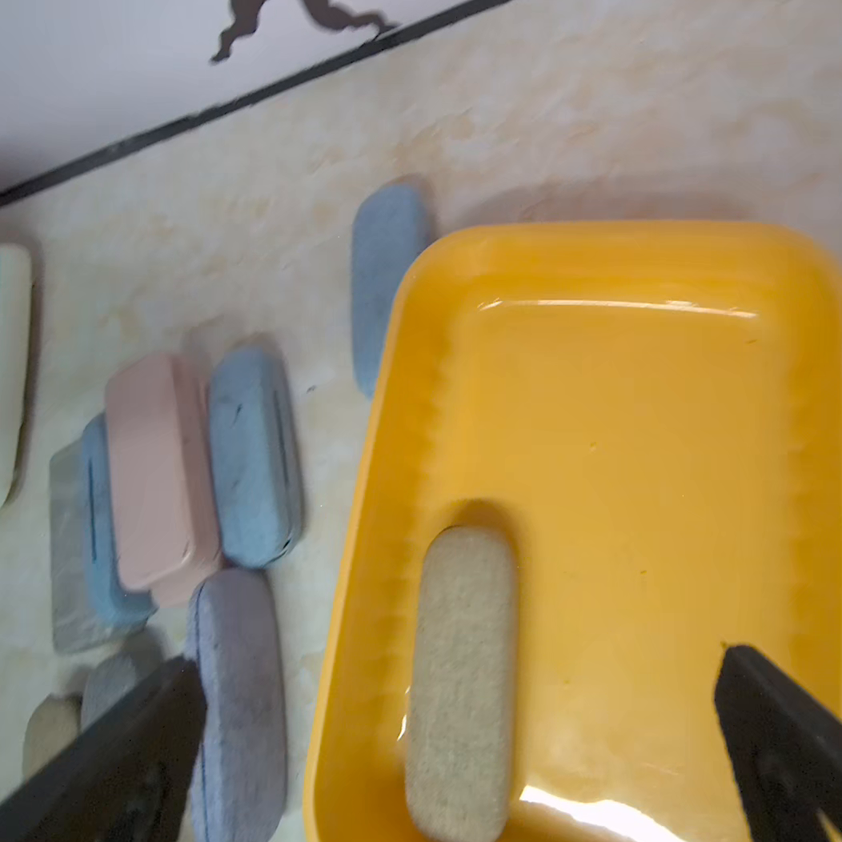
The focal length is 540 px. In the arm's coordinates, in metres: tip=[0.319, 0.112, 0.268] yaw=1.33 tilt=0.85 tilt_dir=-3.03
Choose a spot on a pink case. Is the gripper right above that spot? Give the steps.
Pink case: at (157, 422)
Where the gripper would land: (624, 611)
Offset right in the picture ≈ -0.332 m
Offset up in the picture ≈ 0.121 m
Picture right, in the arm's axes = (cos(yaw), sin(yaw)) = (cos(1.33), sin(1.33)) = (0.238, 0.971)
Picture up, in the arm's axes = (-sin(yaw), cos(yaw)) = (-0.971, 0.238)
Move = offset right × picture right + offset up × picture up = -0.332 × (0.238, 0.971) + 0.121 × (-0.971, 0.238) = (-0.197, -0.294) m
New position = tip + move = (0.319, 0.112) + (-0.197, -0.294) = (0.122, -0.182) m
Length of the move = √((-0.197)² + (-0.294)²) = 0.354 m
Lined up (within 0.02 m)? 0.354 ≥ 0.02, so no
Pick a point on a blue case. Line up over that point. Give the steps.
Blue case: at (125, 608)
Where the gripper would land: (624, 611)
Offset right in the picture ≈ -0.353 m
Offset up in the picture ≈ -0.005 m
Picture right, in the arm's axes = (cos(yaw), sin(yaw)) = (cos(1.33), sin(1.33)) = (0.238, 0.971)
Picture up, in the arm's axes = (-sin(yaw), cos(yaw)) = (-0.971, 0.238)
Move = offset right × picture right + offset up × picture up = -0.353 × (0.238, 0.971) + (-0.005) × (-0.971, 0.238) = (-0.079, -0.344) m
New position = tip + move = (0.319, 0.112) + (-0.079, -0.344) = (0.240, -0.232) m
Length of the move = √((-0.079)² + (-0.344)²) = 0.353 m
Lined up before moving (within 0.02 m)? 0.353 ≥ 0.02, so no
